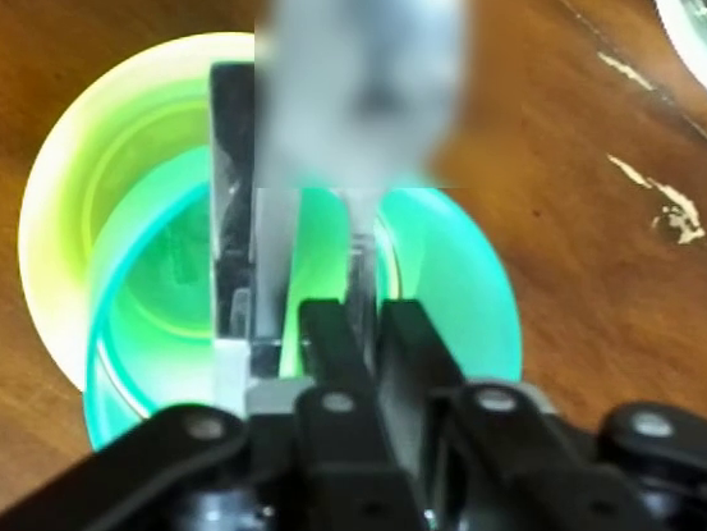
Q: Quick one: depth of the point at <538, 114>? Roughly is fine.
A: roughly 0.35 m
Q: camera to the point at <123, 158> longer than camera to the point at <517, 438>? Return a boolean.
A: true
Q: Given 0.3 m, is the point at <702, 92> nearer the camera than that? Return a boolean.
A: false
